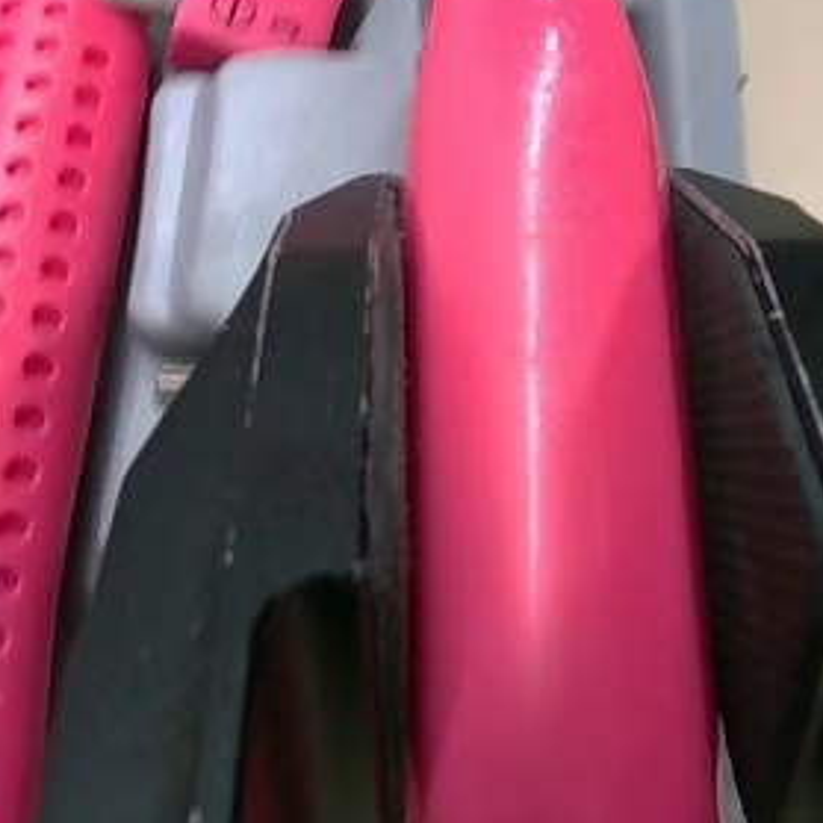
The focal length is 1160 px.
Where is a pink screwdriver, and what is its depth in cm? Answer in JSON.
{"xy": [564, 727], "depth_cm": 6.9}
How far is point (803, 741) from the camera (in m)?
0.063
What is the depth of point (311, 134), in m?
0.113
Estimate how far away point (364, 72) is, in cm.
11.7
